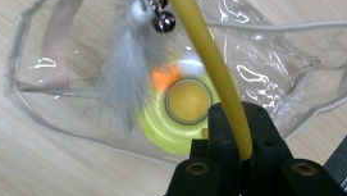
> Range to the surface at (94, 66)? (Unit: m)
0.385 metres
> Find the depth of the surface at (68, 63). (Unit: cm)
38.3 centimetres
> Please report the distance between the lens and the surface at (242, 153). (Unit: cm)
7.9 centimetres
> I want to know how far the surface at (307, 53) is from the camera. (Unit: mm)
399 millimetres
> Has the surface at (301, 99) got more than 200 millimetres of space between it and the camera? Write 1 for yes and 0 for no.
1
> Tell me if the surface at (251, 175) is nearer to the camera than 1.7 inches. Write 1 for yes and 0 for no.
0
